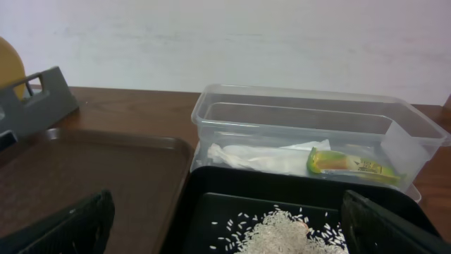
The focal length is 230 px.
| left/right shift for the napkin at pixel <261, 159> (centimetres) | right 5.6 |
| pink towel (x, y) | No pink towel visible |
